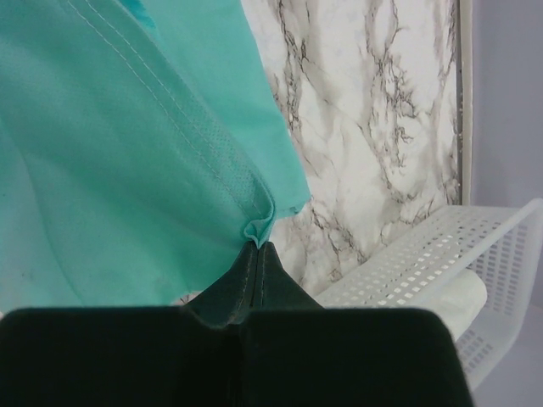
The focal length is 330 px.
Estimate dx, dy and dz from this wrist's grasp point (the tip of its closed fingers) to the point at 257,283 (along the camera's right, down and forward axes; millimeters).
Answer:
(1, 3, -53)

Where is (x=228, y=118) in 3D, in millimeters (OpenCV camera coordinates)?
(-33, -63, 242)

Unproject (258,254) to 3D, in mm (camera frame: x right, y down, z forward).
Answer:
(-6, 19, 125)

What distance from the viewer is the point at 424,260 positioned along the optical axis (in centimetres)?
33.9

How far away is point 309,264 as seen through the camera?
352 mm

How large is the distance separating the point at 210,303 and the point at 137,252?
138 mm

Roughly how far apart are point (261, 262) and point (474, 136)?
0.44 m

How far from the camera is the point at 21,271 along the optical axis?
185 millimetres

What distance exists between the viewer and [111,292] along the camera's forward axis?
0.20 m

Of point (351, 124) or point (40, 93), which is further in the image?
point (351, 124)

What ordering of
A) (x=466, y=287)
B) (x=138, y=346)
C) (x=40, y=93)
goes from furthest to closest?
(x=466, y=287)
(x=40, y=93)
(x=138, y=346)

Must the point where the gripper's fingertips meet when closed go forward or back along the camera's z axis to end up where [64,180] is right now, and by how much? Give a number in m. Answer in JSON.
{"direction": "forward", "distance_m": 0.031}

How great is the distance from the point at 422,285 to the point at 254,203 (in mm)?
212

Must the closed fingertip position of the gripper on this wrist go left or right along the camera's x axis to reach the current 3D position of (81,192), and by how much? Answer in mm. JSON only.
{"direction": "left", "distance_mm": 101}

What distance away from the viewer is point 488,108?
408mm

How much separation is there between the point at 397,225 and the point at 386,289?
0.384 ft

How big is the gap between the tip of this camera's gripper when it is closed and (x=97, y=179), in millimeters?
102

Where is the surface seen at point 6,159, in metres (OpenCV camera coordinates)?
(-0.138, -0.024, 0.170)

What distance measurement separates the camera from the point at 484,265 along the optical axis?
0.46m

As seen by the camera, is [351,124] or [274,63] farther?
[351,124]

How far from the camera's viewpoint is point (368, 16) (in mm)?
288

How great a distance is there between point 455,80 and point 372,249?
0.719ft

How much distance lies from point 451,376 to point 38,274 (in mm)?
221

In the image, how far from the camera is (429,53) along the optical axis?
34.5cm

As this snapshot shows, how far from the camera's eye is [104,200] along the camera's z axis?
0.19 metres

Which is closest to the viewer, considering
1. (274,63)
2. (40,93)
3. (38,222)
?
(40,93)
